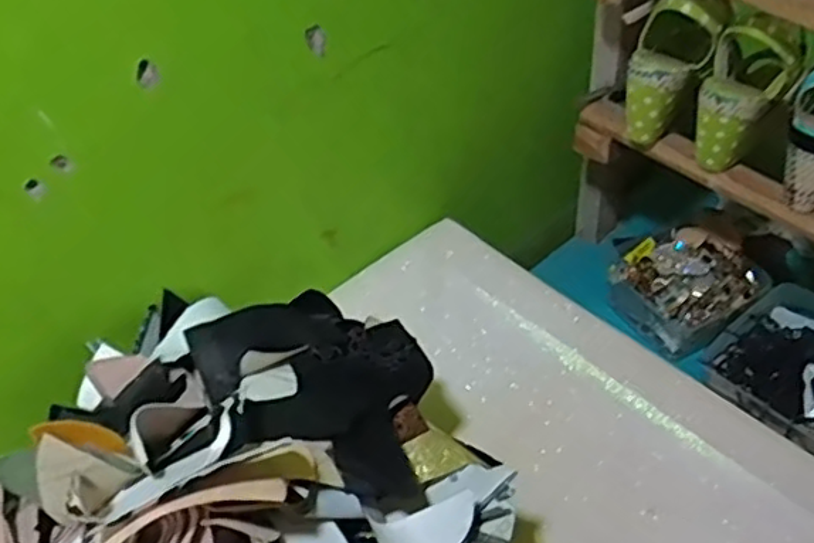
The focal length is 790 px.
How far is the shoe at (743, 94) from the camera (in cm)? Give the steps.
Edge pixels: (775, 18), (712, 173)
True span across the view ≈ 16.4 cm
Span in the image = √((775 - 712)² + (173 - 18)²) = 167 px
Distance = focal length · true span / span in the image = 790 · 16.4 / 167 = 77.6 cm
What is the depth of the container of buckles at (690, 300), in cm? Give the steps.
Edge pixels: (637, 329), (726, 241)
True span across the view ≈ 15.8 cm
Span in the image = √((726 - 637)² + (329 - 241)²) = 125 px
Distance = focal length · true span / span in the image = 790 · 15.8 / 125 = 99.9 cm
